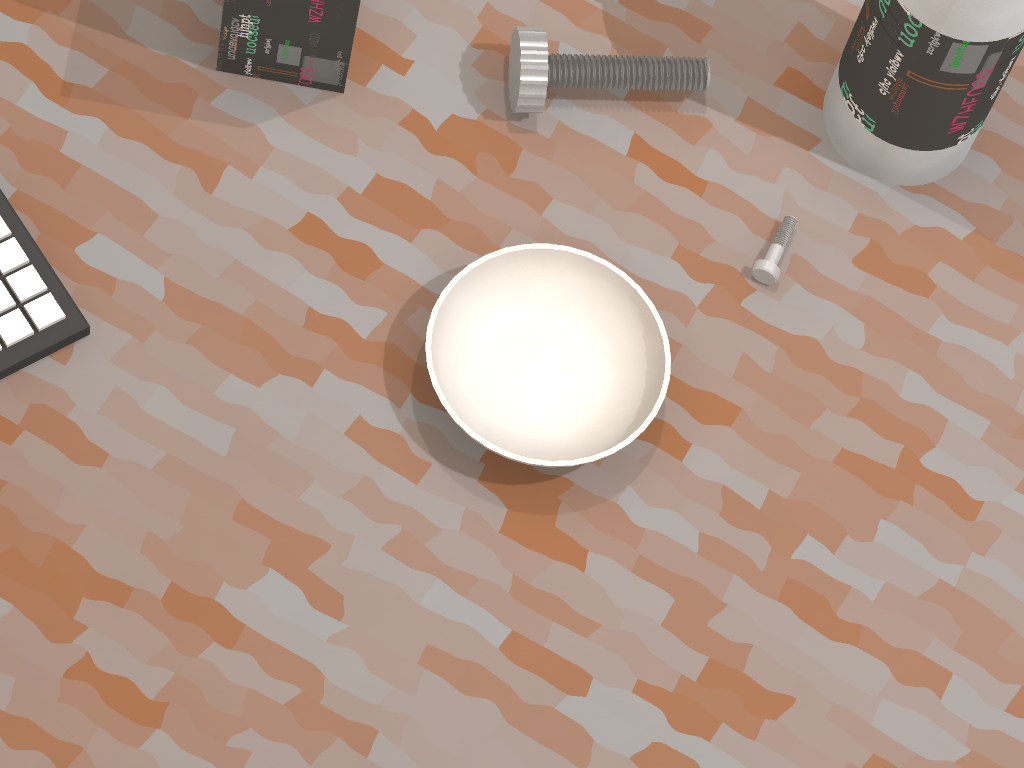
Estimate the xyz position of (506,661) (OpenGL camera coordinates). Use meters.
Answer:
(-0.003, -0.143, -1.737)

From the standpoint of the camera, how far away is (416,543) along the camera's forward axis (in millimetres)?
1758

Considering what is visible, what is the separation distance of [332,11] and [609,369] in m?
0.24

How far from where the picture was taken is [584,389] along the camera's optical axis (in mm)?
1807

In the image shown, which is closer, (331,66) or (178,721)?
(178,721)

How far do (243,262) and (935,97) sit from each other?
1.258 feet

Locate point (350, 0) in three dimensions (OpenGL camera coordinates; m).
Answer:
(-0.086, 0.204, -1.785)

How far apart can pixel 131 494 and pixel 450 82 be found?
31.0cm

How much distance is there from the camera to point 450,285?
1.79m

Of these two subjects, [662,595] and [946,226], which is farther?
[946,226]

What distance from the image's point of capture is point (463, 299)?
5.918ft

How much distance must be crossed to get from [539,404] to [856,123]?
244mm

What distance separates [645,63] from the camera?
1.87 meters

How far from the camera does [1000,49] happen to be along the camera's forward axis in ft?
5.81

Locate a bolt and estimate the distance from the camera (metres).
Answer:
[591, 71], 1.862 metres

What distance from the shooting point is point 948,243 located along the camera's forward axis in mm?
1882

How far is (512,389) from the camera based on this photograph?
180.1 centimetres
